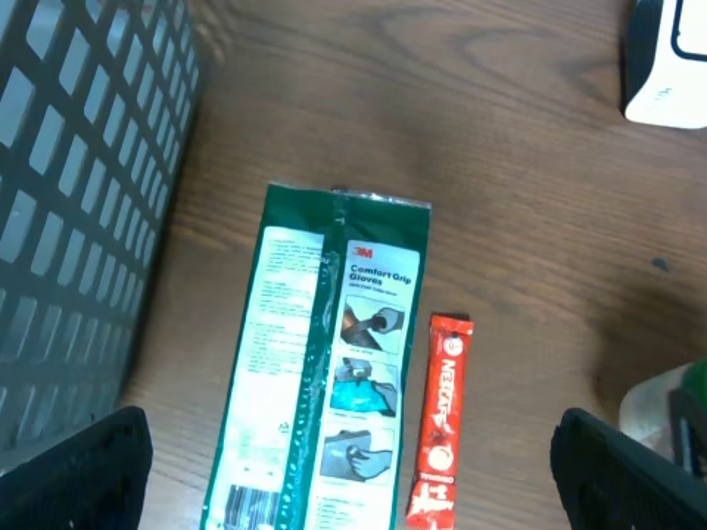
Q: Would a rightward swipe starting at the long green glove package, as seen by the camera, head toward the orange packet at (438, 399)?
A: yes
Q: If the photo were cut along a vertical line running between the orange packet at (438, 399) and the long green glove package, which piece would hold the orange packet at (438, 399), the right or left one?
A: right
